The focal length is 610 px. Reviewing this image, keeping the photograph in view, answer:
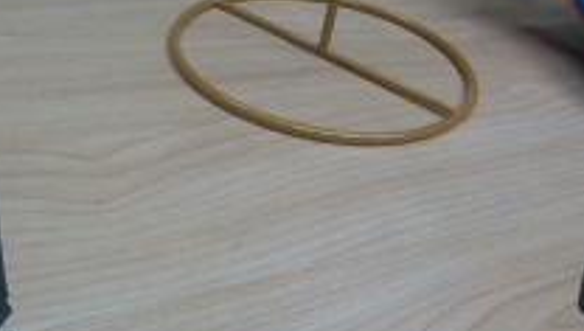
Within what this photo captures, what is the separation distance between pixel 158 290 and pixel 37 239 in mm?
44

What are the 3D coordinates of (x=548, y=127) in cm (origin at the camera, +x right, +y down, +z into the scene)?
(12.3, -1.8, 30.7)

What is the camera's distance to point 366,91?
0.997 feet

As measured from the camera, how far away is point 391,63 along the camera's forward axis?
335mm

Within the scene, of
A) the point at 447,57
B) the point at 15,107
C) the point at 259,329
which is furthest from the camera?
the point at 447,57

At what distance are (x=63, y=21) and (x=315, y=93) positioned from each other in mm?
139

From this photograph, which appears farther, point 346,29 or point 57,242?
point 346,29

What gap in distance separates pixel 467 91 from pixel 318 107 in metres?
0.08

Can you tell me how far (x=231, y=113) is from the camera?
0.883 ft

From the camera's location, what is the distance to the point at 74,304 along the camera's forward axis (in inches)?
6.80

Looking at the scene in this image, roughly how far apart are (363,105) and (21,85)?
15.6 cm

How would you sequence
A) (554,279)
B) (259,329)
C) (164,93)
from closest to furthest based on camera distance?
(259,329)
(554,279)
(164,93)

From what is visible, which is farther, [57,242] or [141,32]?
[141,32]

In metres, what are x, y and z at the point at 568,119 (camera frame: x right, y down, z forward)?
(0.137, -0.023, 0.318)

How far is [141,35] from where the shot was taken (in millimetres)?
315

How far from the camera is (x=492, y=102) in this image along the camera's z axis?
31.9 cm

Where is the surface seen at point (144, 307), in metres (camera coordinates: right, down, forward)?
(-0.044, 0.042, 0.177)

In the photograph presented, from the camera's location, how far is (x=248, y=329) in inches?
7.01

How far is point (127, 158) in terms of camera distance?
0.23 meters

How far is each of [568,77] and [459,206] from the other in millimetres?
161

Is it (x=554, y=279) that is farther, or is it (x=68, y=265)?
(x=554, y=279)

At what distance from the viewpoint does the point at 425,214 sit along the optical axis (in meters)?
0.24

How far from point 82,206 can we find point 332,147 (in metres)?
0.11
